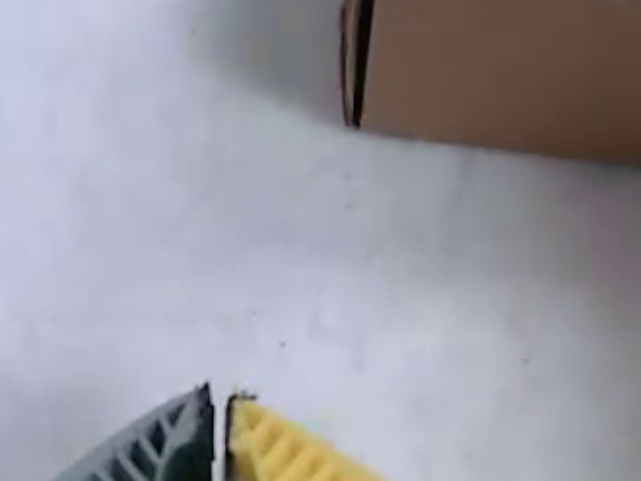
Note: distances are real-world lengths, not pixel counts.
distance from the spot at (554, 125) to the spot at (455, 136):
2 cm
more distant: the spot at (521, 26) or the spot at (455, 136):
the spot at (455, 136)
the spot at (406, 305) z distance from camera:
17 cm
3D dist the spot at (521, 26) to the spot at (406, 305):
6 cm
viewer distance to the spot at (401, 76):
17 cm
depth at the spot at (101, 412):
16 cm
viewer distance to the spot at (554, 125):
18 cm
